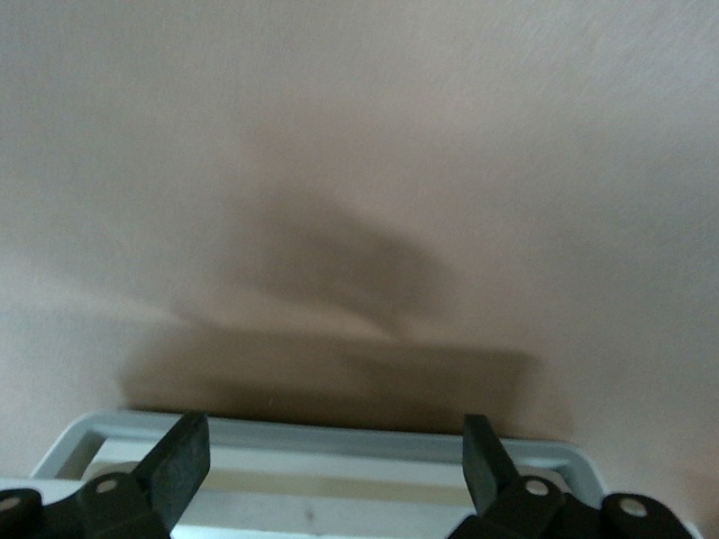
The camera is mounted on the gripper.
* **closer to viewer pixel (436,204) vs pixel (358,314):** pixel (436,204)
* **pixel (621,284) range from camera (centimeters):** 18
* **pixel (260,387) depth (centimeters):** 24
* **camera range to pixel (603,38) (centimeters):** 14
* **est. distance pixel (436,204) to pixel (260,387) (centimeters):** 14
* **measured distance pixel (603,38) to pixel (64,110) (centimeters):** 19
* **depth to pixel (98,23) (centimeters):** 15
